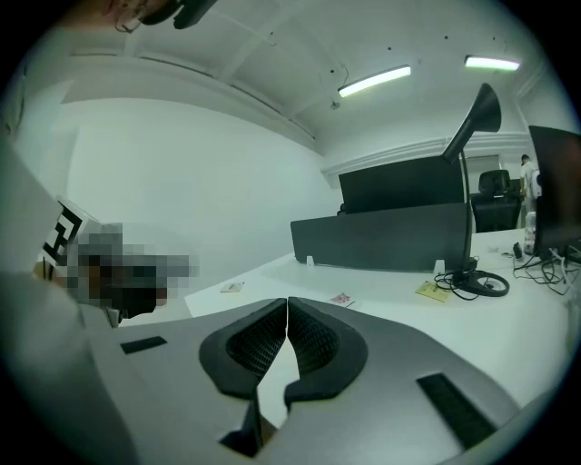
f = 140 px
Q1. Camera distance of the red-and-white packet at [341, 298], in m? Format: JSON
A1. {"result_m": 0.388}

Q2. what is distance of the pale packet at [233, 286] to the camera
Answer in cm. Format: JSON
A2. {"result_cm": 58.6}

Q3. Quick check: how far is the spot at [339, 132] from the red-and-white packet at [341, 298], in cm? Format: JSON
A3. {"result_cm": 385.7}

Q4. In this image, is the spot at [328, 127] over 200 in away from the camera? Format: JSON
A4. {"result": false}

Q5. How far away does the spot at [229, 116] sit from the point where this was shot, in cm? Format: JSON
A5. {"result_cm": 143.6}

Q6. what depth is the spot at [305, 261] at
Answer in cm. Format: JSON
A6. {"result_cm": 74.9}

